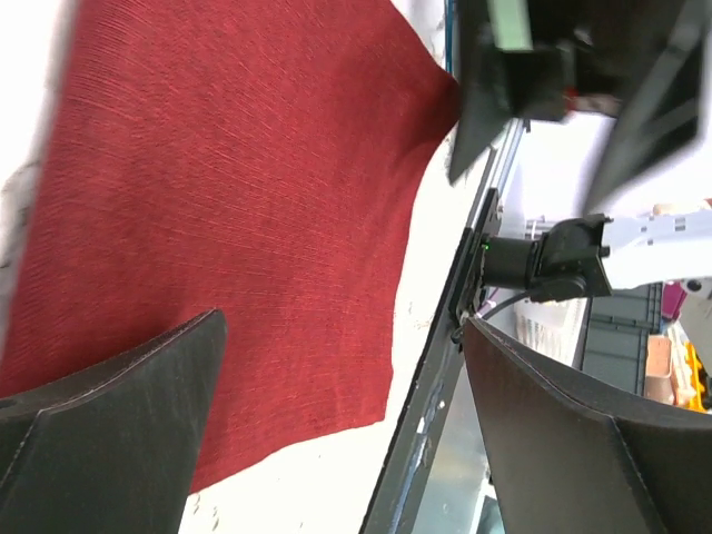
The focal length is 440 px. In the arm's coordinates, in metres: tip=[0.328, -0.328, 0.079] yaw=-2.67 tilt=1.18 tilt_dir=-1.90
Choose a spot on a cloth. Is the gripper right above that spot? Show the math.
Cloth: pixel (240, 147)
Where the gripper would land: (222, 306)
Error right in the picture ≈ 0.013 m
Error up in the picture ≈ 0.064 m
Picture right, in the arm's axes = (cos(yaw), sin(yaw)) = (cos(-2.67), sin(-2.67)) = (-0.891, -0.454)
Picture up, in the arm's axes = (-sin(yaw), cos(yaw)) = (0.454, -0.891)
Move = error right × picture right + error up × picture up = 0.013 × (-0.891, -0.454) + 0.064 × (0.454, -0.891) = (0.017, -0.063) m
Target = tip + move = (0.328, -0.328) + (0.017, -0.063) = (0.345, -0.391) m
Length of the move = √(0.017² + (-0.063)²) = 0.065 m
Lined up (within 0.02 m)? 0.065 ≥ 0.02, so no
